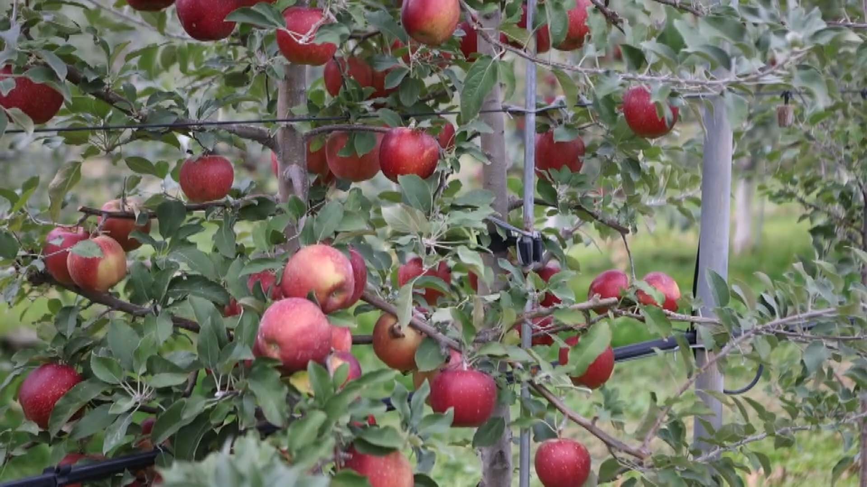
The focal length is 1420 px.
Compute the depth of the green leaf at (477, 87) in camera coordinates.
Its depth is about 171.6 centimetres.
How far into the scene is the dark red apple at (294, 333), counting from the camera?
Approximately 148.9 centimetres.
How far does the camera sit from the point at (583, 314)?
Roughly 187.4 centimetres.
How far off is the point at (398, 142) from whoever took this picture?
I'd estimate 177.7 centimetres.
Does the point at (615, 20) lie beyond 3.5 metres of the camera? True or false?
false
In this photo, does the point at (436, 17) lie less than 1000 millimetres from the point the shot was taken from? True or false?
false
